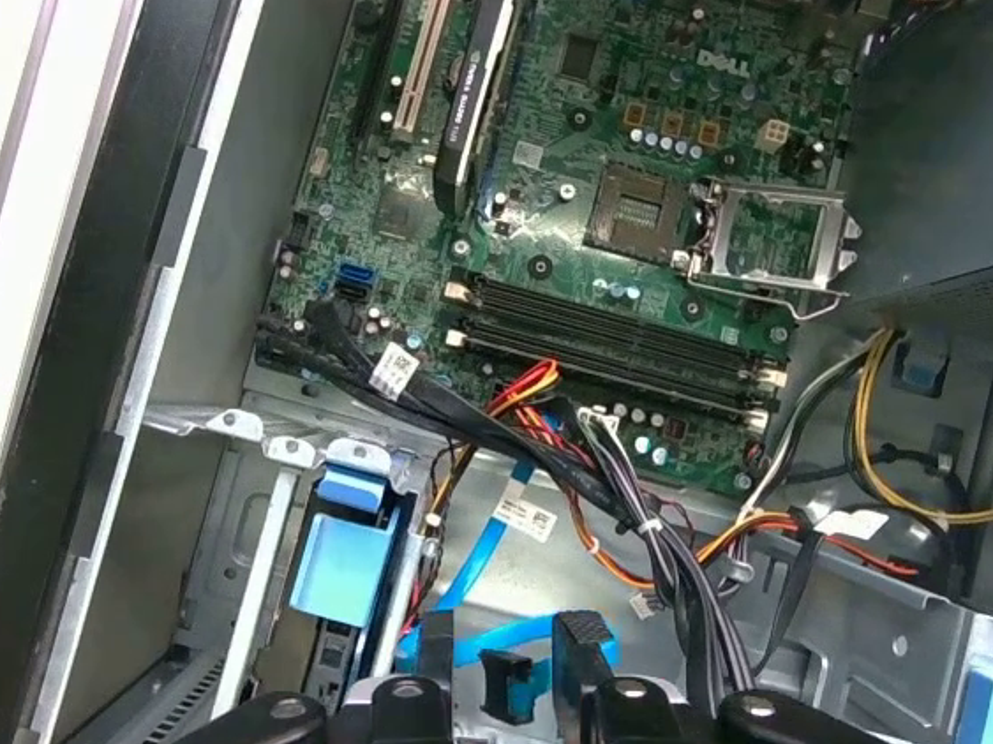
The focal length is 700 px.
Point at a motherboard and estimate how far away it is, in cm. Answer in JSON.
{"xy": [551, 120], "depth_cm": 33.6}
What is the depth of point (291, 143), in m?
0.304
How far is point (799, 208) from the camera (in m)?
0.335
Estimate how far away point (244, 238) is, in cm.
27.5
